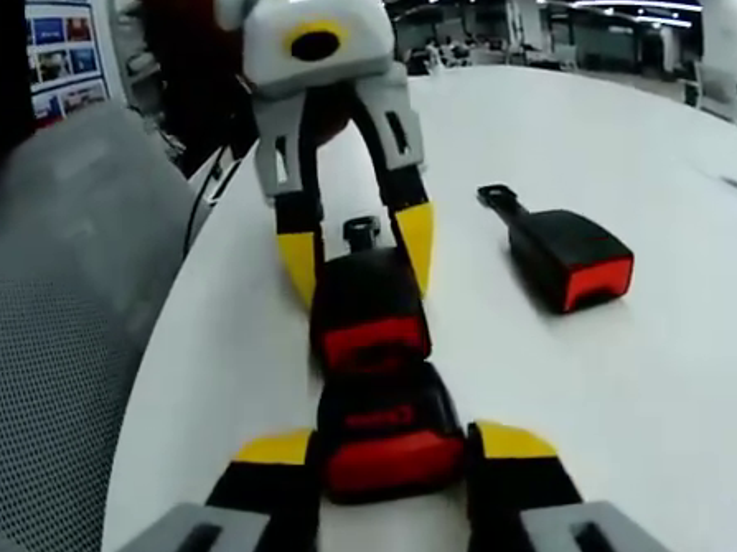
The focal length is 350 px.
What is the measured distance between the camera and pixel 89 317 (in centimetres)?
18.4

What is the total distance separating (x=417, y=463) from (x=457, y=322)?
84 mm

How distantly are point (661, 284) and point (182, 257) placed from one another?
0.388 meters

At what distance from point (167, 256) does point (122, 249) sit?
0.172 ft

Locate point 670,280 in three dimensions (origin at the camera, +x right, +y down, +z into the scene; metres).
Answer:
(0.181, 0.003, 0.151)

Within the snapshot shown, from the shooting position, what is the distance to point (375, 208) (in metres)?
0.287

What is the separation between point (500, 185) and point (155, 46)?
3.675 ft

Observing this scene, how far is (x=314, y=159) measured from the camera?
0.631ft

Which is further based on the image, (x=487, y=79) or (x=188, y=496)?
(x=487, y=79)

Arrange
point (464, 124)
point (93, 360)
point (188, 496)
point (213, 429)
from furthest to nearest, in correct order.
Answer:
point (464, 124)
point (93, 360)
point (213, 429)
point (188, 496)

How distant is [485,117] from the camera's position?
50.0 cm

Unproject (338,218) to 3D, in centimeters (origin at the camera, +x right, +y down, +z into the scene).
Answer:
(-2.5, -4.8, 28.6)

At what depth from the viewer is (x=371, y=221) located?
0.260m

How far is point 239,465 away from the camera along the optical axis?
0.256ft

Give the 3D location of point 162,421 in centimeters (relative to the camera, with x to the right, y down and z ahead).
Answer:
(-10.8, 7.5, 14.6)

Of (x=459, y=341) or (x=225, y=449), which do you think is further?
(x=459, y=341)

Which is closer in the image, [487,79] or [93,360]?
[93,360]

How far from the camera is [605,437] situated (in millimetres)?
100

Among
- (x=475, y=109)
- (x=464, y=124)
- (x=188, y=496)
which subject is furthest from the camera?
(x=475, y=109)

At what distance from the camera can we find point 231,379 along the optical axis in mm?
164

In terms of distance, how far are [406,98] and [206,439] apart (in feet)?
0.673

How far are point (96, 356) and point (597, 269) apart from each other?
0.298 metres

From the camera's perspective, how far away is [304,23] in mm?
114
